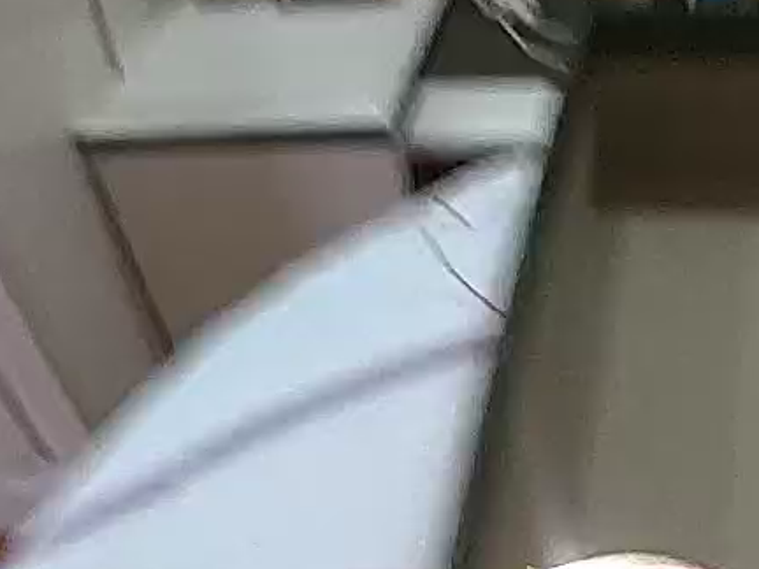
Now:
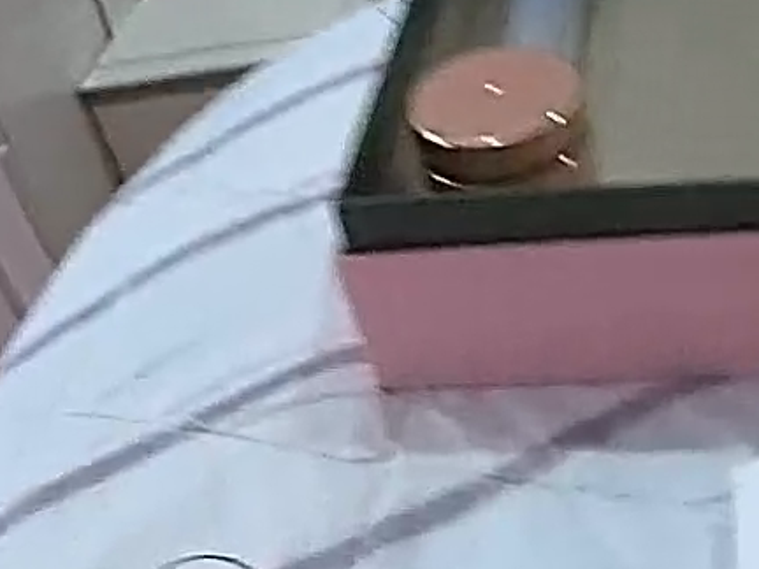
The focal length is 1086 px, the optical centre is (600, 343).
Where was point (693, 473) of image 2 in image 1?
out of view
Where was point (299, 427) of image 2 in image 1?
out of view
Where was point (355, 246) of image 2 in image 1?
out of view
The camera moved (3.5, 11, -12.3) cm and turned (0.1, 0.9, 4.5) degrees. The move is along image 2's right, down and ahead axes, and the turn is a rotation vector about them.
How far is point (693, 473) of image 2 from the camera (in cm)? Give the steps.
Match in image 1: out of view, so can't triangulate
Depth by eye ≈ 24.9 cm
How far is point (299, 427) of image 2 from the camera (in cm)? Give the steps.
Match in image 1: out of view, so can't triangulate
Depth by eye ≈ 26.7 cm
